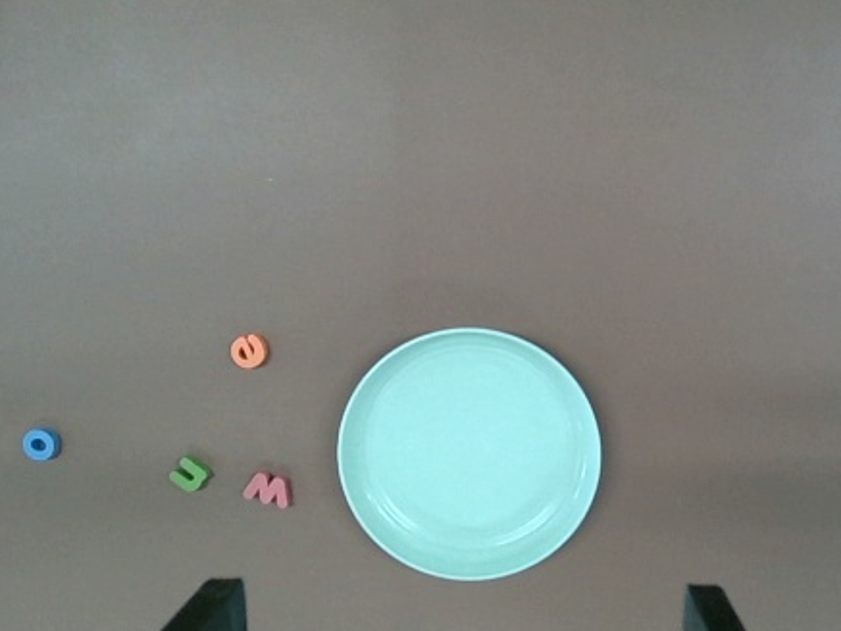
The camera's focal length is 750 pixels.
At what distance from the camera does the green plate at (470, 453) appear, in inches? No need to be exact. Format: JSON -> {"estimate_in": 23}
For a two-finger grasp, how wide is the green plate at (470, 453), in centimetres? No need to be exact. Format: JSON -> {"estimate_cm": 20}
